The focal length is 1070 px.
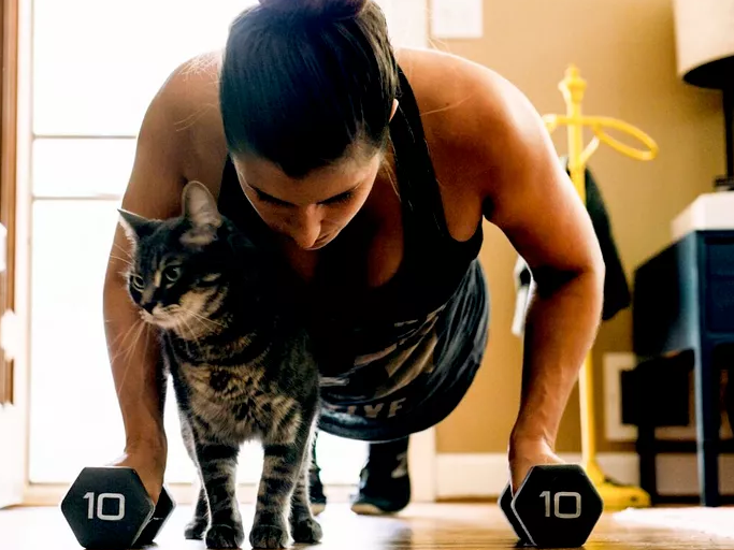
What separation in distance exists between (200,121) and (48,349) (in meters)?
2.18

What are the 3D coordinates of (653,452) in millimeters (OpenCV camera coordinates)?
(753, 467, 2829)

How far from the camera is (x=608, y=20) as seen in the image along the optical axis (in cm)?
307

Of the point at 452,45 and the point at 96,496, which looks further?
the point at 452,45

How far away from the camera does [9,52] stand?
3017 millimetres

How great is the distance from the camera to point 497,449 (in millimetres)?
2937

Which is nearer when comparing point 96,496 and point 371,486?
point 96,496

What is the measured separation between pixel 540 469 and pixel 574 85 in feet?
5.57

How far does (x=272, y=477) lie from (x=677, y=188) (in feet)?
7.00

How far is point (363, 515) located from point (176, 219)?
1.11m

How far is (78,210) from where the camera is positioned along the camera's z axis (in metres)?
3.23

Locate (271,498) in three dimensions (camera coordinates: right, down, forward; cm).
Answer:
(-10, 24, 116)

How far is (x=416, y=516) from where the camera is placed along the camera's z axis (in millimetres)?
2115

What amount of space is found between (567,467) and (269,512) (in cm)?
32

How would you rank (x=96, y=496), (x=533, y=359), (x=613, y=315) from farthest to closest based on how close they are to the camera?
(x=613, y=315) → (x=533, y=359) → (x=96, y=496)

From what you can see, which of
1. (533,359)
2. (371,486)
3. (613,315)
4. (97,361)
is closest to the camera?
(533,359)

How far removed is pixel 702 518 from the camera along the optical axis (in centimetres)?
182

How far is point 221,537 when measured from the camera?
1.15 metres

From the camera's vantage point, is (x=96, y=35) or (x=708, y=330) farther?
(x=96, y=35)

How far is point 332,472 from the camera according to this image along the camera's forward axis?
3.19 metres

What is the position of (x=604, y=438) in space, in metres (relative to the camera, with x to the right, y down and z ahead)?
(0.65, 0.45, 2.95)

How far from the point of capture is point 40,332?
127 inches

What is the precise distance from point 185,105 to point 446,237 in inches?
13.4
